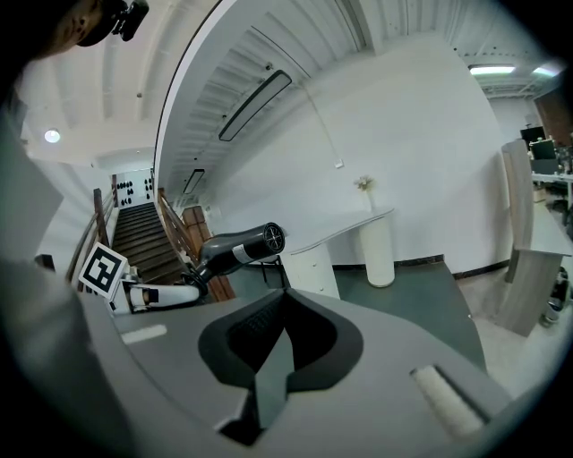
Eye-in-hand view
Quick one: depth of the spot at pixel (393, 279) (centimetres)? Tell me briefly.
Depth: 116 cm.
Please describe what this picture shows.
The picture shows a wide-angle view of a white-walled indoor space, with a gripper in the foreground, a dark hair dryer beyond it, stairs on the left and furniture on the right.
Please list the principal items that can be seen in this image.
The items in view include a hair dryer, a black-and-white square marker, a staircase with railings, a white table, a plant, ceiling lights and desks.
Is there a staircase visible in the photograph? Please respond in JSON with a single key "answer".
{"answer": "yes"}
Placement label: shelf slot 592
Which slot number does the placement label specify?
The placement label specifies slot 592.
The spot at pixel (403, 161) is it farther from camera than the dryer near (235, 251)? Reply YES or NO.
YES
